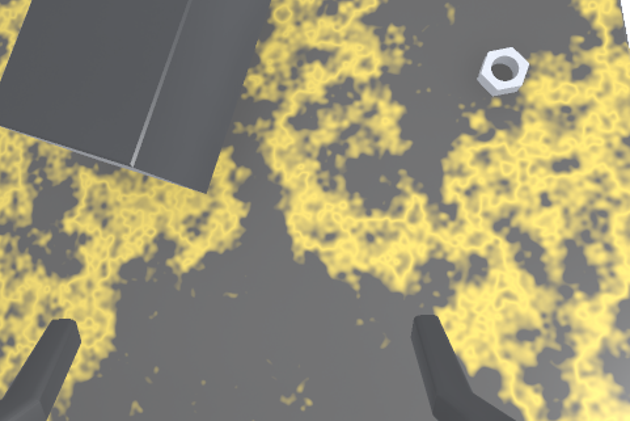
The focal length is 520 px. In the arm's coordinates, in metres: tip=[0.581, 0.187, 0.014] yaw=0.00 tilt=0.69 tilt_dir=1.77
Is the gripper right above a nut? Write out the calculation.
Nut: at (506, 59)
Going straight down, the gripper lands at: (290, 302)
Gap right in the image ≈ 0.088 m
Gap up in the image ≈ 0.095 m
Image right, in the arm's axes = (cos(yaw), sin(yaw)) = (cos(0.00), sin(0.00)) = (1.000, 0.000)
Image up, in the arm's axes = (-sin(yaw), cos(yaw)) = (0.000, 1.000)
Move = gap right · image right + gap up · image up = 0.088 · (1.000, 0.000) + 0.095 · (0.000, 1.000) = (0.088, 0.095) m
New position = tip + move = (0.581, 0.187) + (0.088, 0.095) = (0.669, 0.282) m
Distance to move = √(0.088² + 0.095²) = 0.129 m
Lined up (within 0.02 m)? 0.129 ≥ 0.02, so no
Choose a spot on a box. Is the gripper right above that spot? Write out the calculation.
Box: at (139, 42)
Going straight down, the gripper lands at: (290, 302)
Gap right in the image ≈ -0.035 m
Gap up in the image ≈ 0.082 m
Image right, in the arm's axes = (cos(yaw), sin(yaw)) = (cos(0.00), sin(0.00)) = (1.000, 0.000)
Image up, in the arm's axes = (-sin(yaw), cos(yaw)) = (0.000, 1.000)
Move = gap right · image right + gap up · image up = -0.035 · (1.000, 0.000) + 0.082 · (0.000, 1.000) = (-0.035, 0.082) m
New position = tip + move = (0.581, 0.187) + (-0.035, 0.082) = (0.546, 0.269) m
Distance to move = √((-0.035)² + 0.082²) = 0.089 m
Lined up (within 0.02 m)? 0.089 ≥ 0.02, so no
